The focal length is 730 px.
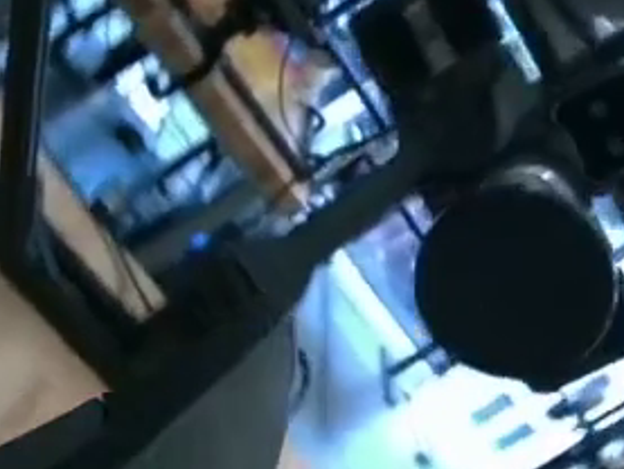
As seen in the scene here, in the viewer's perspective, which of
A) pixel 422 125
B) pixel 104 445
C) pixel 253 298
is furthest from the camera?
pixel 253 298

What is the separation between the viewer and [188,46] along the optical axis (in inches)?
60.40

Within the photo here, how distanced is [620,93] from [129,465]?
29.3 cm

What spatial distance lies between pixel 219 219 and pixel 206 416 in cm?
162.8

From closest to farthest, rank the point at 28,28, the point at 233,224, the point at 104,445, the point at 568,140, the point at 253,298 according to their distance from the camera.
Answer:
the point at 104,445, the point at 568,140, the point at 28,28, the point at 253,298, the point at 233,224

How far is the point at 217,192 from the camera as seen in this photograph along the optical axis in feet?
5.567

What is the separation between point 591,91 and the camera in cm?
31.1

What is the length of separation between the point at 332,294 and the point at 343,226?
383.5 cm

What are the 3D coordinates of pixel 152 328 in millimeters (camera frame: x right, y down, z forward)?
(-125, 76, 639)

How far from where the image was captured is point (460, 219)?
0.542 ft

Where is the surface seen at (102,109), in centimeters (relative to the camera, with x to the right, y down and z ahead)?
(-74.5, -46.2, 288.5)

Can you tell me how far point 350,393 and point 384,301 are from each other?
1.040 metres

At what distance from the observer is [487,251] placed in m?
0.163

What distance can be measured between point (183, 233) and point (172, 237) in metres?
0.025

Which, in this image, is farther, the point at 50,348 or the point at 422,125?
the point at 50,348

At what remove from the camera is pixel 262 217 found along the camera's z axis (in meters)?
1.698

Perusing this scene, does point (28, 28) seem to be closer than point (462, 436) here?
Yes

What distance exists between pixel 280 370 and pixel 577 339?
0.283 ft

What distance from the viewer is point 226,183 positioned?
1694 millimetres

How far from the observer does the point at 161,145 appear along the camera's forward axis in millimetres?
2915

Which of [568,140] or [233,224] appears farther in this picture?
[233,224]

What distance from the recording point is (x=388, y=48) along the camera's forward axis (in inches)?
12.10

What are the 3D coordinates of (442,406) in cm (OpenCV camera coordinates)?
(85.3, 111.7, 471.2)
